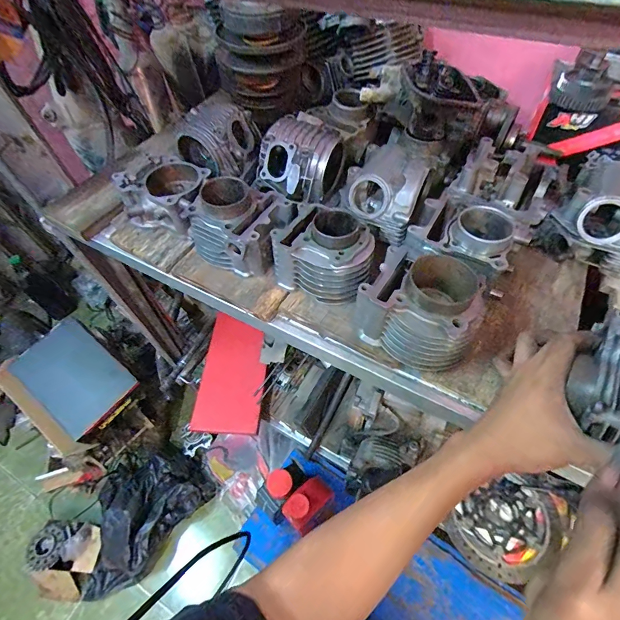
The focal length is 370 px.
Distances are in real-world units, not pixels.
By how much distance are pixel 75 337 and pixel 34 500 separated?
664 mm

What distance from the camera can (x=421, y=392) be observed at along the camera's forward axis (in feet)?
1.437

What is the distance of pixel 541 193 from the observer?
527 mm

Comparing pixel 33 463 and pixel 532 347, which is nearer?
pixel 532 347

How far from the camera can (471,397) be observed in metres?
0.411

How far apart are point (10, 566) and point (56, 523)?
0.666 ft

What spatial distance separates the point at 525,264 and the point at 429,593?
0.713 meters

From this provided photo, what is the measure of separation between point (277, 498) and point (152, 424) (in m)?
0.771

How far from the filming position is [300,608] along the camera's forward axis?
33.2cm

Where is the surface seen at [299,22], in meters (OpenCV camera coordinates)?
(-0.017, -0.442, 0.571)

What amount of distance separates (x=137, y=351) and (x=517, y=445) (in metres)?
1.499

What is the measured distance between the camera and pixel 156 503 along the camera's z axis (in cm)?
117.4

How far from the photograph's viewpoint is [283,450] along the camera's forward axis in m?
1.152

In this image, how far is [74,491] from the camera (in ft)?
4.410

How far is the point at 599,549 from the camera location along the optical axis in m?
0.208

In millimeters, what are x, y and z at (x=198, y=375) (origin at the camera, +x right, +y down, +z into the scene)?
(-316, 185, 1055)

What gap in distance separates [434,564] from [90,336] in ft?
3.971

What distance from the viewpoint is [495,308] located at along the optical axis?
0.471 m

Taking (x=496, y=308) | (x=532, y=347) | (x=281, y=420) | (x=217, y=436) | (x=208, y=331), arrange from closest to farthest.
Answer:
(x=532, y=347) → (x=496, y=308) → (x=281, y=420) → (x=208, y=331) → (x=217, y=436)

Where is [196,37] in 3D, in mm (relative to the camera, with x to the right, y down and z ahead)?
(-245, -586, 802)

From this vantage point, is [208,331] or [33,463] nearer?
[208,331]

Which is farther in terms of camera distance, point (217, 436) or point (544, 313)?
point (217, 436)

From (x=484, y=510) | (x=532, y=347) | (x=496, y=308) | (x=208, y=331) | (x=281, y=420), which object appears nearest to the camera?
(x=532, y=347)
